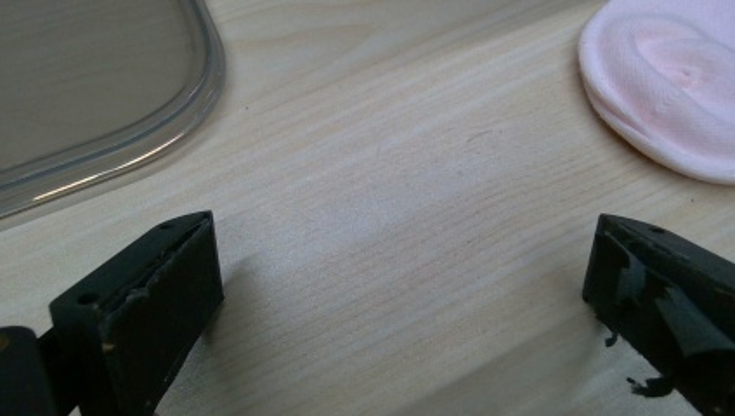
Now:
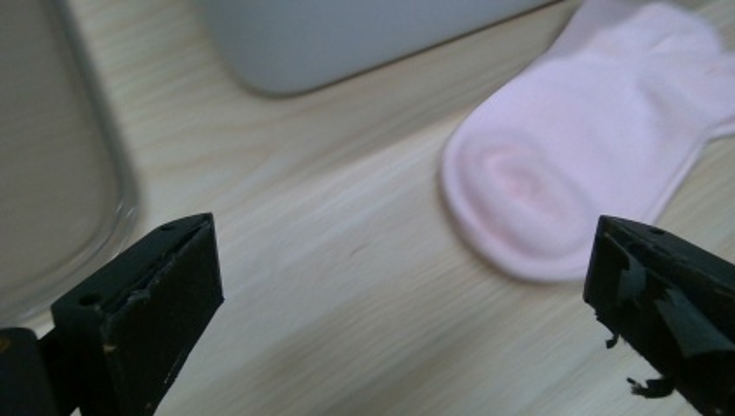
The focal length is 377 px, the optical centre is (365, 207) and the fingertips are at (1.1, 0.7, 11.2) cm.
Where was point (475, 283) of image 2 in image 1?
[629, 180]
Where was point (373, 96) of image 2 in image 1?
out of view
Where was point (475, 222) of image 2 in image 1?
[628, 111]
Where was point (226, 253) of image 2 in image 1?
[320, 131]
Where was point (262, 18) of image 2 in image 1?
out of view
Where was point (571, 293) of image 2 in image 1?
out of view
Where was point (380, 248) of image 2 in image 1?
[506, 135]
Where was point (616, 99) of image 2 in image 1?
out of view
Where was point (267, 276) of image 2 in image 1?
[369, 157]
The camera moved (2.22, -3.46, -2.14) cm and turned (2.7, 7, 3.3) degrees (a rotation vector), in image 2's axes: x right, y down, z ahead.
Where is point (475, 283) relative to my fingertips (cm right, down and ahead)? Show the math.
Same point in image 1: (629, 180)
Lens distortion: small
Corrected for the turn = (629, 180) rotated by (-2.7, -7, -3.3) degrees = (564, 186)
Shift in y = 186 - 283 = -97 px
Pixels from centre = 186 - 207 = -21 px
Depth = (focal length × move down - pixels from centre × move ahead) / shift = (377 × (-3.46) - (-21) × (-2.14)) / (-97) = (-1304.42 - 44.94) / (-97) = -1349.36 / (-97) = 13.9 cm
Right of the camera = (x - centre x) × depth / focal length = (475 - 365) × 13.9 / 377 = 4.1 cm
Down from the camera = (y - centre y) × depth / focal length = (283 - 207) × 13.9 / 377 = 2.8 cm
Offset = (right, down, depth) - fingertips = (4.1, 2.8, 13.9) - (1.1, 0.7, 11.2) = (3.0, 2.1, 2.7) cm
Between the fingers? no
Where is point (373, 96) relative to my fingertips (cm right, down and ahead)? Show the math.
Same point in image 1: out of view, so can't triangulate
Estimated depth ≈ 17.8 cm
Right of the camera = (x - centre x) × depth / focal length = (373 - 365) × 17.8 / 377 = 0.4 cm
Down from the camera = (y - centre y) × depth / focal length = (96 - 207) × 17.8 / 377 = -5.2 cm
Offset = (right, down, depth) - fingertips = (0.4, -5.2, 17.8) - (1.1, 0.7, 11.2) = (-0.7, -5.9, 6.6) cm
Between the fingers? no
